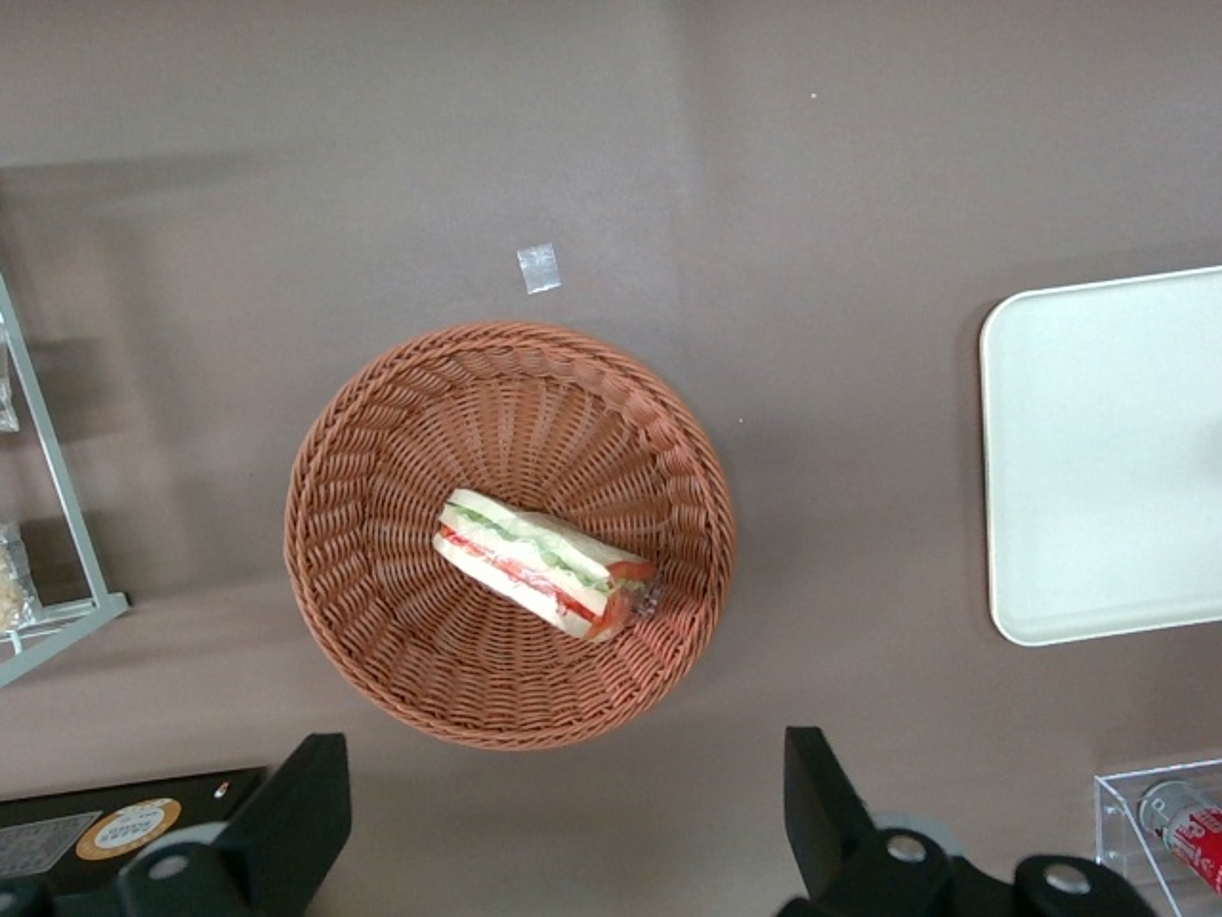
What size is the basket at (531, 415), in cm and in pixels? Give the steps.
Physical span ~ 29.4 cm
Edge pixels: (287, 535), (734, 535)
Span in pixels = 734 - 287 = 447 px
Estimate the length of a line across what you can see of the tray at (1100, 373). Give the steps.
Physical span ~ 26.3 cm
Edge pixels: (1100, 283), (1111, 632)
Span in pixels = sqrt((1111 - 1100)**2 + (632 - 283)**2) = 349 px
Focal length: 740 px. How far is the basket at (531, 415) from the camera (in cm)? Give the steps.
Distance from the camera = focal length * physical span / span in pixels = 740 * 29.4 / 447 = 48.7 cm
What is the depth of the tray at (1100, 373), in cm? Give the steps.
Distance from the camera = focal length * physical span / span in pixels = 740 * 26.3 / 349 = 55.8 cm
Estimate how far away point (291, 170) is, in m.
0.497
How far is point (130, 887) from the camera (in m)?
0.097
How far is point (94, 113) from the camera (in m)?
0.488
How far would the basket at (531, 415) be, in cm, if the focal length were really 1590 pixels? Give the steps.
Distance from the camera = focal length * physical span / span in pixels = 1590 * 29.4 / 447 = 104.6 cm
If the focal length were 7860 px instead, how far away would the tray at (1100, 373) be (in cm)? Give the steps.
Distance from the camera = focal length * physical span / span in pixels = 7860 * 26.3 / 349 = 592.3 cm
